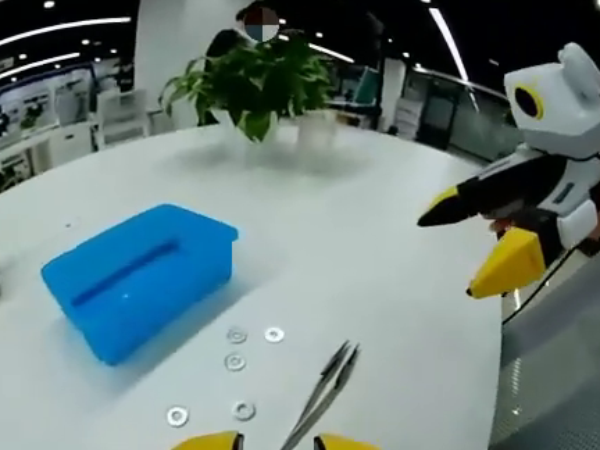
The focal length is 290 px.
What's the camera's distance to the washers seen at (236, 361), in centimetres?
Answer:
20.0 centimeters
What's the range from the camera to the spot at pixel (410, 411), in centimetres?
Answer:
17.3 centimeters
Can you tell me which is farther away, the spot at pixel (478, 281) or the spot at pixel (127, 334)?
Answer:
the spot at pixel (127, 334)
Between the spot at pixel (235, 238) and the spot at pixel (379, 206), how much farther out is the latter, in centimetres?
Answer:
26.1 centimeters
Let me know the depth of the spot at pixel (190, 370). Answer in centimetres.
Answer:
18.7 centimeters
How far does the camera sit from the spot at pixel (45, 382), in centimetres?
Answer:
14.3 centimeters
